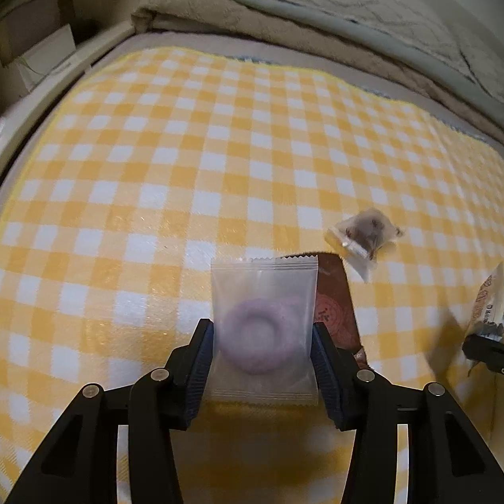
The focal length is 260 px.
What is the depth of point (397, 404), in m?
0.066
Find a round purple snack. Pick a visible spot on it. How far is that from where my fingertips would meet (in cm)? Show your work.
Where the fingertips would meet: at (261, 334), depth ≈ 13.1 cm
Round purple snack: at (259, 337), depth ≈ 11.5 cm
Forward = object depth − fingertip depth = 11.5 − 13.1 = -1.6 cm
Right of the fingertips ≈ -0.1 cm
Down from the fingertips ≈ -0.3 cm
Straight-line distance = √(forward² + right² + down²) = √((-1.6)² + (-0.1)² + (-0.3)²) = 1.6 cm
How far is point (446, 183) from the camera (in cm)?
28.0
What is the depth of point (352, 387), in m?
0.075
